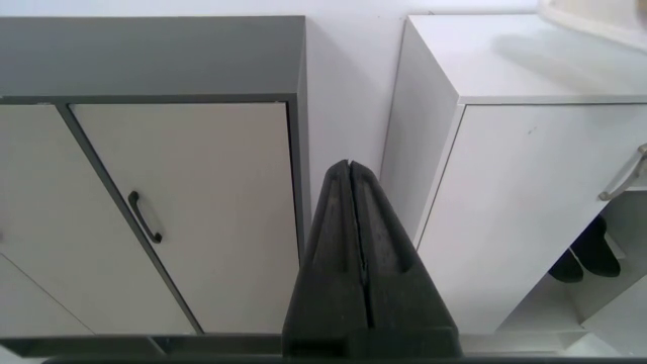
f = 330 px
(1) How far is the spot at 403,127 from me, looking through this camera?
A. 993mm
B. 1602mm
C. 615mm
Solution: C.
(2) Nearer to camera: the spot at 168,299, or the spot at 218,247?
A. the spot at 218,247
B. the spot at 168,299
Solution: A.
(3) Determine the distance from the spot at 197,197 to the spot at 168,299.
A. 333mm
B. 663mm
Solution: A.
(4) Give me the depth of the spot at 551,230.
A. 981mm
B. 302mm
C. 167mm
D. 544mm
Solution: D.
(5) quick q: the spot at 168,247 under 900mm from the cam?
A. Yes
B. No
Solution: A.
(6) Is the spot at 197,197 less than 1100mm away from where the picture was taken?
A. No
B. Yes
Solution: B.
